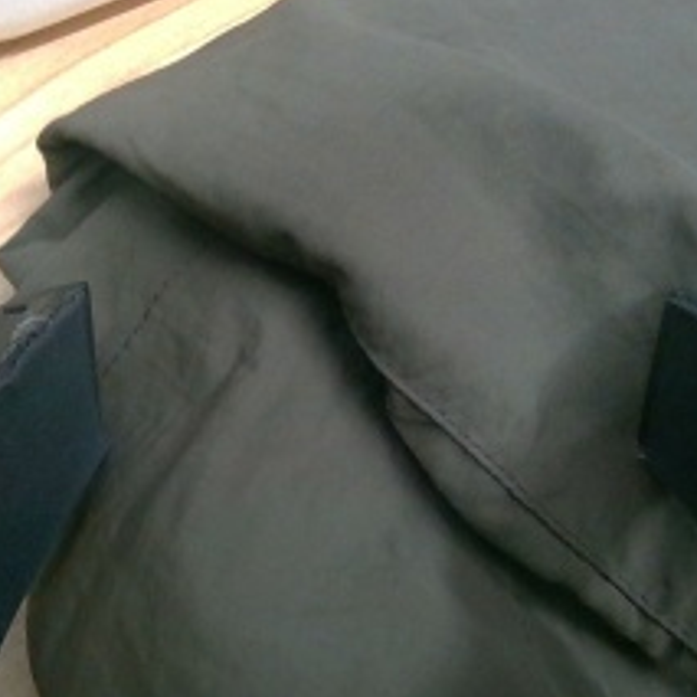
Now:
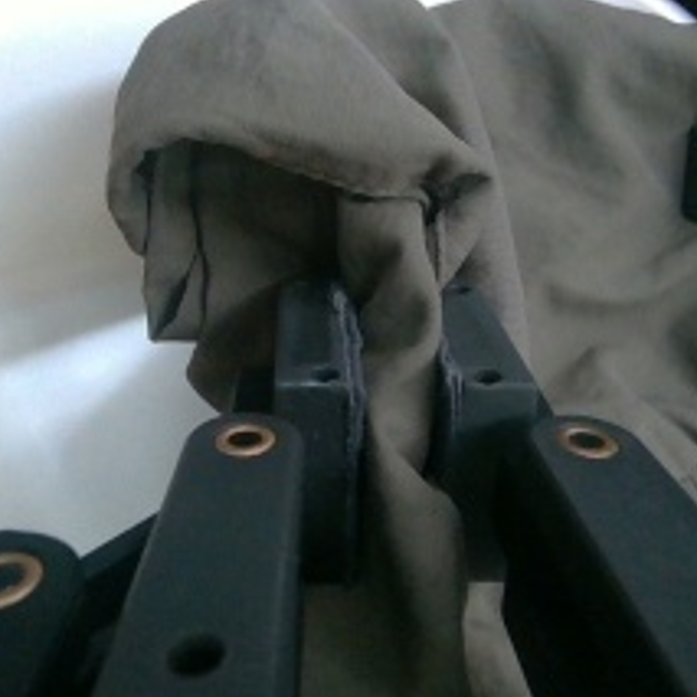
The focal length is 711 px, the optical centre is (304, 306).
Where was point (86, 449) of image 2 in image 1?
out of view
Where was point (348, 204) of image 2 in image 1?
moved
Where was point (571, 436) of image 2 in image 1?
on the gripper
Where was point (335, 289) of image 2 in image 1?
moved
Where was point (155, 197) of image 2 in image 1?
moved
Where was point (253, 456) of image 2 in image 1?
on the gripper
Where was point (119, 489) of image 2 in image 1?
out of view
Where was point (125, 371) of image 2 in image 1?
out of view
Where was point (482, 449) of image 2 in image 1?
on the gripper
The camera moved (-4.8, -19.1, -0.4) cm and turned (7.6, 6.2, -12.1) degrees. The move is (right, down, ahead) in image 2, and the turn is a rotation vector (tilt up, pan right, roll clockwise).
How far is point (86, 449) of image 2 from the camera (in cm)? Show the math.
Match in image 1: out of view, so can't triangulate
Depth ~ 18.8 cm
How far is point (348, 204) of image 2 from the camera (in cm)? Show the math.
Match in image 1: it moved, so can't triangulate
Depth ~ 9.5 cm
